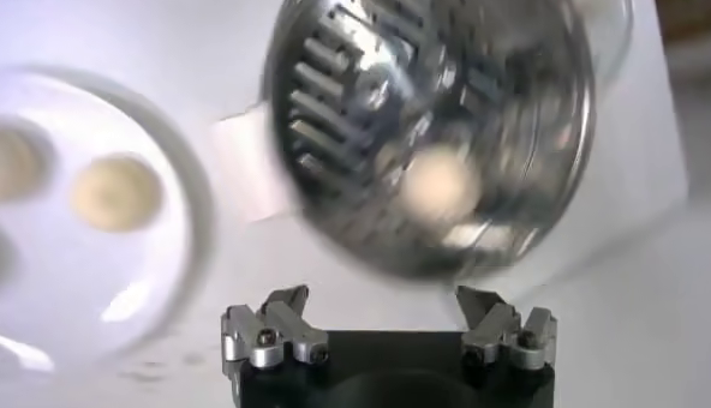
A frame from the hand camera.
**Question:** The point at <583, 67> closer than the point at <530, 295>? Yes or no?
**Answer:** Yes.

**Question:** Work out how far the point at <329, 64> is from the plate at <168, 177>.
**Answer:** About 23.0 centimeters apart.

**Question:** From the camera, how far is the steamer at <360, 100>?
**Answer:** That's 35.6 centimeters.

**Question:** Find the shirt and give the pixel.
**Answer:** No shirt in view, so I can't say.

